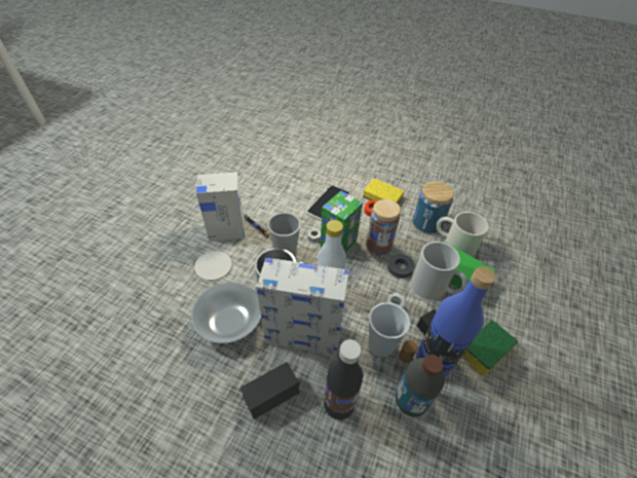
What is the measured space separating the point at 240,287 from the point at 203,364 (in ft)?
0.584

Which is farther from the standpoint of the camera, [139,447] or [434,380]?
[139,447]

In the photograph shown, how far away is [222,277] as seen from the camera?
0.926 m

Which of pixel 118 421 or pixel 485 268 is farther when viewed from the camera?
pixel 118 421

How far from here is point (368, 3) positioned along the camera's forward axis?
7.401 ft

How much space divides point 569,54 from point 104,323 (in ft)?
7.289

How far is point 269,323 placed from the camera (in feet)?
2.461

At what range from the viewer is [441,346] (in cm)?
69.2

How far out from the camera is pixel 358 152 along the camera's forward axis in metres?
1.281

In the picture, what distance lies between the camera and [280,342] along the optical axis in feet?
2.638

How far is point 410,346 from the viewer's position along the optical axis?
770 mm

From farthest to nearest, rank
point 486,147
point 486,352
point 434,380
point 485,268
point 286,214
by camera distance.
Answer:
point 486,147 > point 286,214 > point 486,352 > point 434,380 > point 485,268

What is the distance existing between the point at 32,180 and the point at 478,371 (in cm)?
130.2

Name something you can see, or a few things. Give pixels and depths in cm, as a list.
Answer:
- cup (285,227): 94.8 cm
- sponge (489,347): 78.5 cm
- mug (461,237): 94.4 cm

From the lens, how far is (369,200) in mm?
1097

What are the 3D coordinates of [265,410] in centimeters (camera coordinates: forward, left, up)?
(71.5, 9.8, -31.8)

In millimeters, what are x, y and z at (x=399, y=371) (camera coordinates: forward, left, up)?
(786, -164, -270)

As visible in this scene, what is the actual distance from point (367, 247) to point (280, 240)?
0.238 metres
